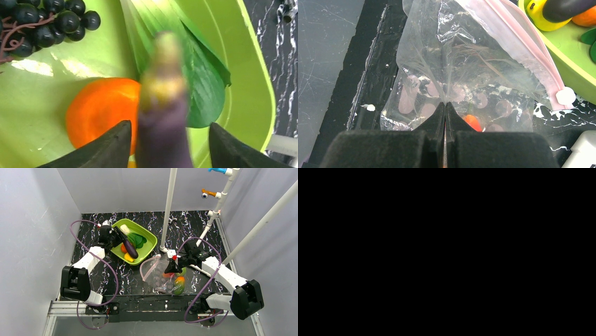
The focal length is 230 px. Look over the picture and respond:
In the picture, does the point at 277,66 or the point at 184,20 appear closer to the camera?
the point at 184,20

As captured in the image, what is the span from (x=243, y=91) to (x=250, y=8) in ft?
0.54

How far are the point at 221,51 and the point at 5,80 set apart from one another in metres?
0.24

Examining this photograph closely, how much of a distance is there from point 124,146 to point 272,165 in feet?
0.26

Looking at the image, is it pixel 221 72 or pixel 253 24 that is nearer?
pixel 221 72

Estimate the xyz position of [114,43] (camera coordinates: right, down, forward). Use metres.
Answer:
(-0.036, -0.044, 0.262)

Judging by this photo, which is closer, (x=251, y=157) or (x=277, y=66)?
(x=251, y=157)

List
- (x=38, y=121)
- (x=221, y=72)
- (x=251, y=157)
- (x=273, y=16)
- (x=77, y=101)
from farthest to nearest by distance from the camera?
(x=273, y=16) → (x=221, y=72) → (x=38, y=121) → (x=77, y=101) → (x=251, y=157)

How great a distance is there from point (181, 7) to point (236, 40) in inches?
3.13

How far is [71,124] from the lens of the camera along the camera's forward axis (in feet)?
0.66

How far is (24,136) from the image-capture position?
8.64 inches

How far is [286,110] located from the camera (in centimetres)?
46.8

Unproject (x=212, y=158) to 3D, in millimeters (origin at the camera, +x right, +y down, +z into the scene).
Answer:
(36, 42, 127)

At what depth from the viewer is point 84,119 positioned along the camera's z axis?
195 millimetres

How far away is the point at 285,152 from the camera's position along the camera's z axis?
0.31 meters

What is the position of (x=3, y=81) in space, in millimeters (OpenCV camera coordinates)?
(-124, -2, 211)

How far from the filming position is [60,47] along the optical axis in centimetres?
23.4

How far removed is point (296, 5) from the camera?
435 mm

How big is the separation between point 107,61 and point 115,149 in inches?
6.35

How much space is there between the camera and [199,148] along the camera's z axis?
32.9cm

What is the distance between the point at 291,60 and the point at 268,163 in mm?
479

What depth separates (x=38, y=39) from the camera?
0.642ft

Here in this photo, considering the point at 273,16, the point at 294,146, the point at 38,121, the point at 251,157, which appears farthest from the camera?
the point at 273,16
